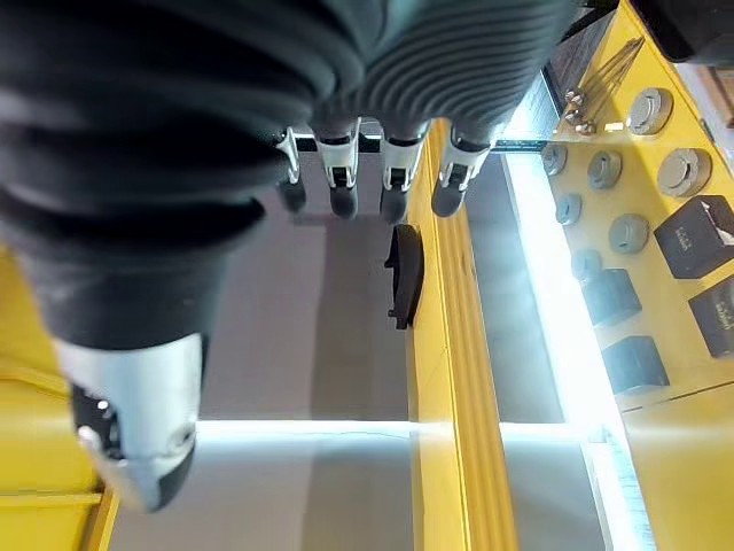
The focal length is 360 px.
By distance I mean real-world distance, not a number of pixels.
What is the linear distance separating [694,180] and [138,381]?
77.1cm

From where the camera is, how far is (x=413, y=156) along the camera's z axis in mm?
149

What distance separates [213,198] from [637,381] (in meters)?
0.869

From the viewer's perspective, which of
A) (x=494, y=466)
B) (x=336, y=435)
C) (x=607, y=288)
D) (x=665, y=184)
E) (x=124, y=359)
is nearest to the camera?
(x=124, y=359)

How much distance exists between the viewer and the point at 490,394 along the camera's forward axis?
0.384 metres

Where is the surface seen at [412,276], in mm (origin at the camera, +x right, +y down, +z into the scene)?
(107, -28, 612)

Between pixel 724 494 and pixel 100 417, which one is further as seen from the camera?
pixel 724 494

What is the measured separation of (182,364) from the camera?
73 millimetres

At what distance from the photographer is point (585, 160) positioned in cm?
85.4

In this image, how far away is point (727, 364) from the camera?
1.696 feet

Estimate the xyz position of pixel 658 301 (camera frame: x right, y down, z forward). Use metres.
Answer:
(0.544, 0.015, 0.634)

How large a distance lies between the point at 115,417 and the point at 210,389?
1013 millimetres

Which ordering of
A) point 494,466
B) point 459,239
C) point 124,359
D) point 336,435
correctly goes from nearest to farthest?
point 124,359
point 494,466
point 459,239
point 336,435

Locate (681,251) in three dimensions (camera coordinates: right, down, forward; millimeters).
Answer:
(516, -63, 559)

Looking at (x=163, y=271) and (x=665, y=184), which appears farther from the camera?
(x=665, y=184)

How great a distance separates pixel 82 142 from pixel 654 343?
0.841 m

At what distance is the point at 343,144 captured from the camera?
0.443 feet

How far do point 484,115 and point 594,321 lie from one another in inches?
34.97

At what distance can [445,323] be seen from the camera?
42.9cm

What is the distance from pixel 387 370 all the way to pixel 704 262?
26.68 inches

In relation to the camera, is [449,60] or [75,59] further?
[449,60]

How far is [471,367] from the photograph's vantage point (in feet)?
1.306

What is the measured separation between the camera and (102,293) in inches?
2.40
